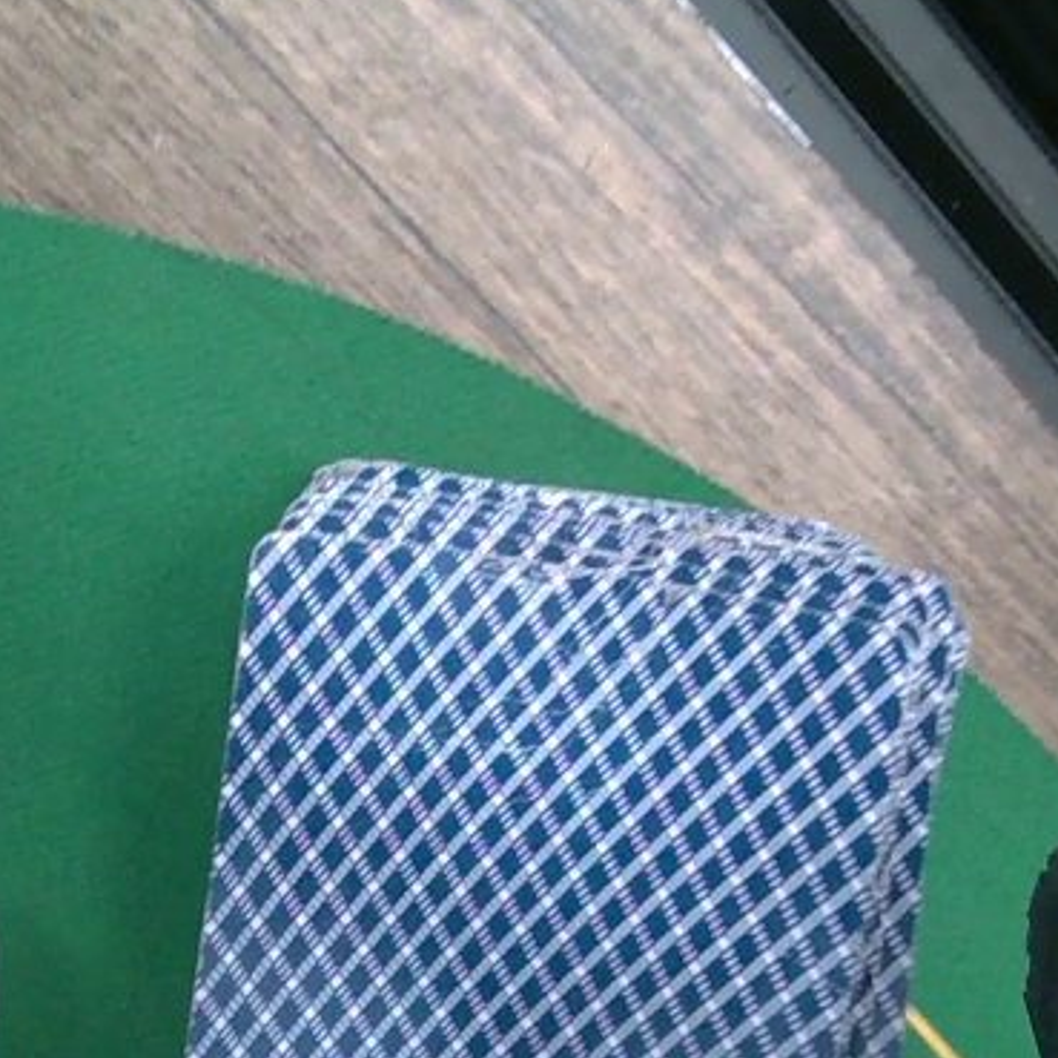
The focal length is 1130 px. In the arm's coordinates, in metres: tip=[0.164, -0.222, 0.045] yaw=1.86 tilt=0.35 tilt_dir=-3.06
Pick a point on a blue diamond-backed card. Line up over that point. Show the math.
Blue diamond-backed card: pixel (586, 761)
Spot straight below the gripper: (509, 913)
Error right in the picture ≈ 0.007 m
Error up in the picture ≈ 0.014 m
Picture right, in the arm's axes = (cos(yaw), sin(yaw)) = (cos(1.86), sin(1.86)) = (-0.285, 0.958)
Picture up, in the arm's axes = (-sin(yaw), cos(yaw)) = (-0.958, -0.285)
Move = error right × picture right + error up × picture up = 0.007 × (-0.285, 0.958) + 0.014 × (-0.958, -0.285) = (-0.015, 0.003) m
Goal = tip + move = (0.164, -0.222) + (-0.015, 0.003) = (0.149, -0.219) m
Distance to move = √((-0.015)² + 0.003²) = 0.015 m
Lined up before moving (within 0.02 m)? 0.015 < 0.02, so yes
